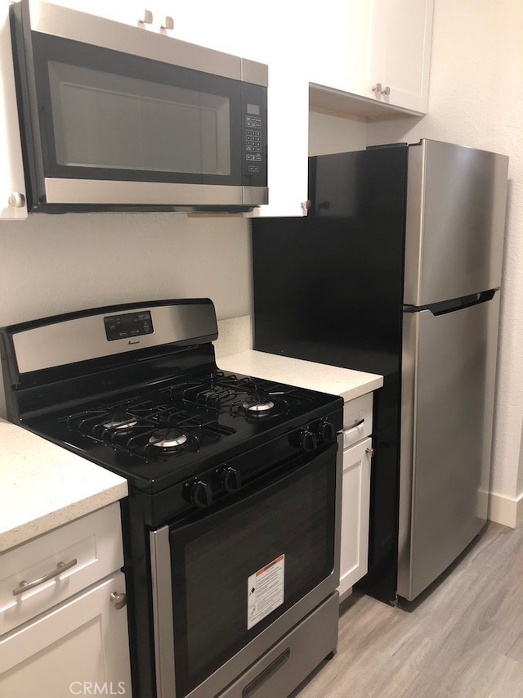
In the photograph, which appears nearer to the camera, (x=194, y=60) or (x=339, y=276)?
(x=194, y=60)

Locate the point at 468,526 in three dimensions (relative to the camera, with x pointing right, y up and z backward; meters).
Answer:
(0.85, -0.72, -2.41)

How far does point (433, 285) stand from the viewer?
6.22ft

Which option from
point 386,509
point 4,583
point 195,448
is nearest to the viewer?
point 4,583

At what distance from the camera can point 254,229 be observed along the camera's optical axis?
2279mm

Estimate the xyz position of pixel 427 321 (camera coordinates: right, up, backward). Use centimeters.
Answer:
(53, 9, -189)

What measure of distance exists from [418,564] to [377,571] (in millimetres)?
156

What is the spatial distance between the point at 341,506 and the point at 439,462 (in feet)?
1.47

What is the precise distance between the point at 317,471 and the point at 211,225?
0.98 metres

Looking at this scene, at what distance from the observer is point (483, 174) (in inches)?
82.2

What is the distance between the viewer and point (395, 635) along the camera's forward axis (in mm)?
2016

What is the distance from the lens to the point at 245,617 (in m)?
1.49

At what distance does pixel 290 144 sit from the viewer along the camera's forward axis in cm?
184

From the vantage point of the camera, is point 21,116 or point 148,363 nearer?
point 21,116

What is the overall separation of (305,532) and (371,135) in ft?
6.10

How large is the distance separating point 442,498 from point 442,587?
39 centimetres

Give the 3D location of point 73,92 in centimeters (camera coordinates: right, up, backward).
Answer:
(-40, 54, -125)

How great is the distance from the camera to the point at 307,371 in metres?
2.05

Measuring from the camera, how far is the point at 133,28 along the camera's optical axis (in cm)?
133

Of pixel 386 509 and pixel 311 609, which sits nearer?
pixel 311 609

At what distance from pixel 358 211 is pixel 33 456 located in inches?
48.8

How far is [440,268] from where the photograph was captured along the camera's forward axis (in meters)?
1.92

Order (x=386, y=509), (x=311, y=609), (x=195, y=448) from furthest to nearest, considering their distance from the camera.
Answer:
(x=386, y=509) → (x=311, y=609) → (x=195, y=448)
